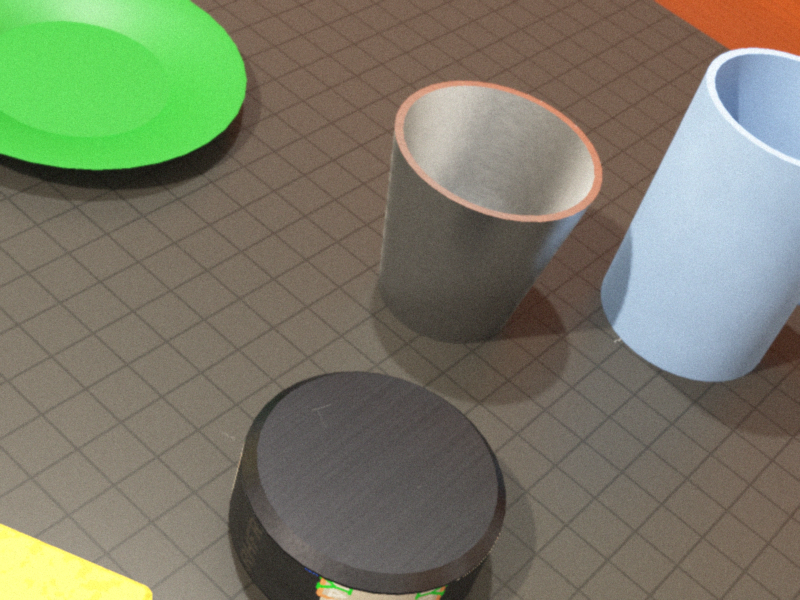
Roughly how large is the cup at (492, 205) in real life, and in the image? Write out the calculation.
True size ≈ 9.7 cm
Endpoints: (478, 341), (505, 87)
Size in the image = √((505 - 478)² + (341 - 87)²) = 255 px
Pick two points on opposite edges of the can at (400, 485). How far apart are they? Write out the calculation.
True size ≈ 8.5 cm
Endpoints: (233, 485), (504, 485)
Size in the image = 504 - 233 = 271 px
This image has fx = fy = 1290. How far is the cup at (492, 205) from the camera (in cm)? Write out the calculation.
Distance from the camera = focal length × true size / size in the image = 1290 × 9.7 / 255 = 49.1 cm
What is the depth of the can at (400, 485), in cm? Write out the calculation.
Distance from the camera = focal length × true size / size in the image = 1290 × 8.5 / 271 = 40.5 cm
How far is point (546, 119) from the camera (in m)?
0.489
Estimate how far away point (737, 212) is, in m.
0.460
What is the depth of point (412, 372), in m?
0.481
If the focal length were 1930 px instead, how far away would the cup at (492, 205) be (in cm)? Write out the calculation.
Distance from the camera = focal length × true size / size in the image = 1930 × 9.7 / 255 = 73.4 cm
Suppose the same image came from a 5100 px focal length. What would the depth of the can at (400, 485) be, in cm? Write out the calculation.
Distance from the camera = focal length × true size / size in the image = 5100 × 8.5 / 271 = 160.0 cm
